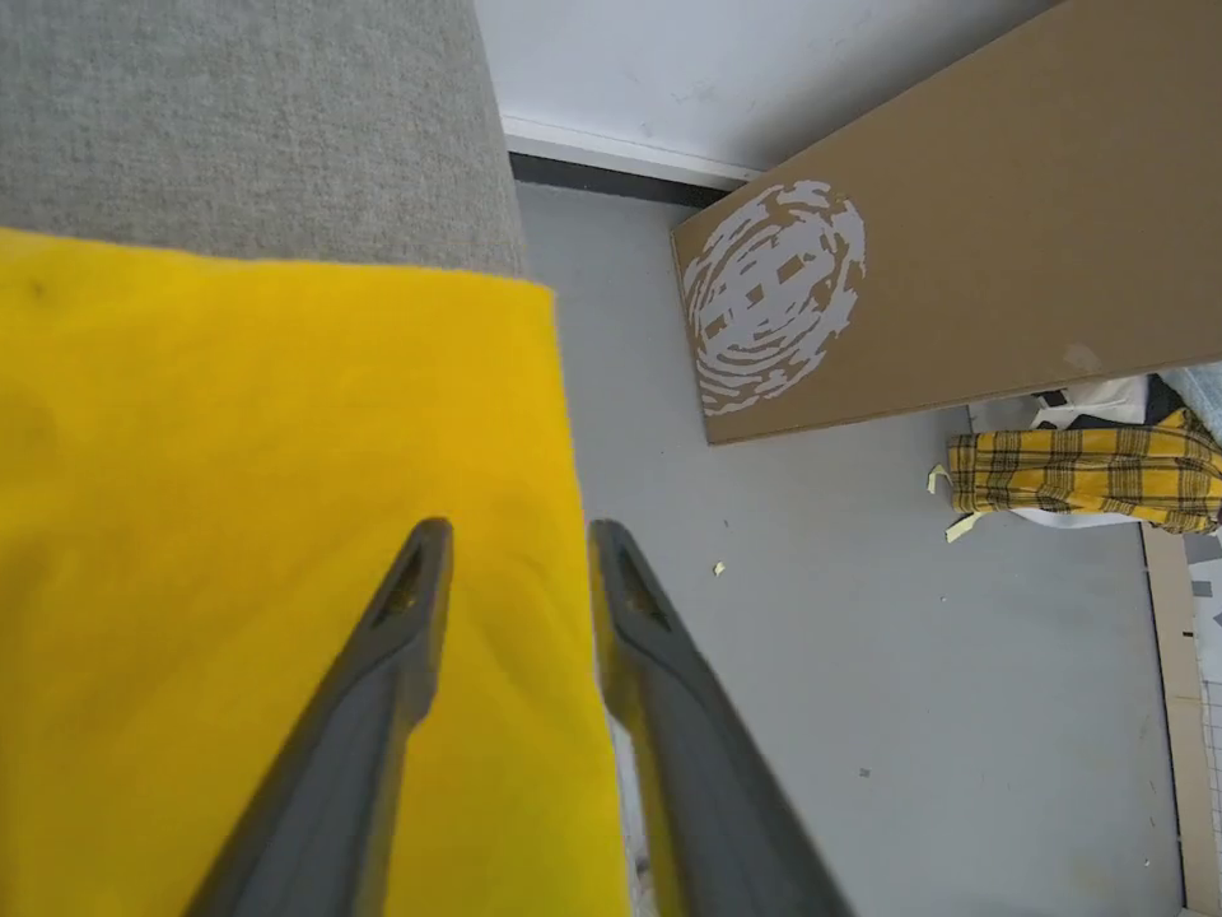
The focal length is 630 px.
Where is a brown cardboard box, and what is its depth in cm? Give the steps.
Pixel: (1058, 227)
Endpoints: (991, 44), (1049, 387)
Apparent size = √((1049 - 991)² + (387 - 44)²) = 348 px
True size ≈ 24.8 cm
Depth = focal length × true size / apparent size = 630 × 24.8 / 348 = 44.9 cm
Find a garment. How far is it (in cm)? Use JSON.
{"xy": [1148, 473], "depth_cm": 83.2}
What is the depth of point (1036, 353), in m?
0.43
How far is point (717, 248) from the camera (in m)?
0.64
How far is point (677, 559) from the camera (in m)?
0.62
